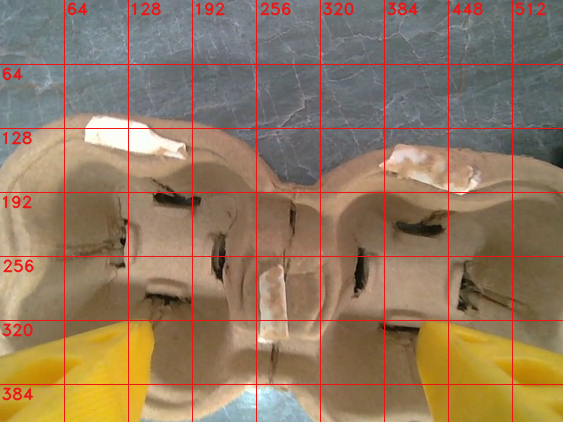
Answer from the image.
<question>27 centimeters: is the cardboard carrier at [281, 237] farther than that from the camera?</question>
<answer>Nope</answer>
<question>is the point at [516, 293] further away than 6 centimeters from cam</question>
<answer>Yep</answer>
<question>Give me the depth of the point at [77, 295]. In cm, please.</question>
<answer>About 14.7 centimeters</answer>
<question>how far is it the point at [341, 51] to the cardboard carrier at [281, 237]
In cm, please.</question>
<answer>About 11.0 centimeters</answer>
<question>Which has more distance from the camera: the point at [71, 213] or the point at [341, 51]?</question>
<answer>The point at [341, 51]</answer>
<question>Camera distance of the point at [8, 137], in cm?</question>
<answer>About 19.1 centimeters</answer>
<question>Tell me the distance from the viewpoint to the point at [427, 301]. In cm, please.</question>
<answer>About 15.2 centimeters</answer>
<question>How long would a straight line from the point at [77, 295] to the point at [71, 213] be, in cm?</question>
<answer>About 3.7 centimeters</answer>
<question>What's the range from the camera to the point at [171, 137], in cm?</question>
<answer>About 11.4 centimeters</answer>
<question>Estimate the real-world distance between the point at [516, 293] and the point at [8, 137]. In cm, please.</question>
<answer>About 25.9 centimeters</answer>
